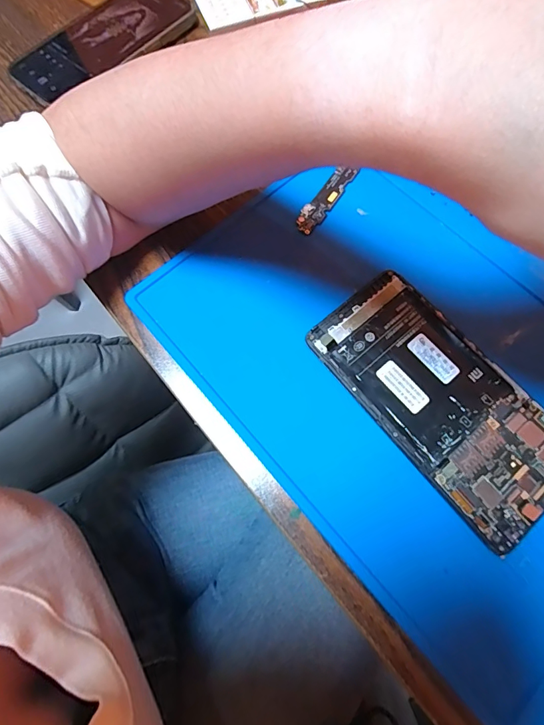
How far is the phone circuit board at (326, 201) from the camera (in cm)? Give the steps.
Endpoints: (349, 168), (301, 234)
True span ≈ 5.6 cm
Span in the image = sqrt((349 - 301)^2 + (234 - 168)^2) = 82 px
Focal length ≈ 420 px
Distance from the camera = focal length * true span / span in the image = 420 * 5.6 / 82 = 28.7 cm
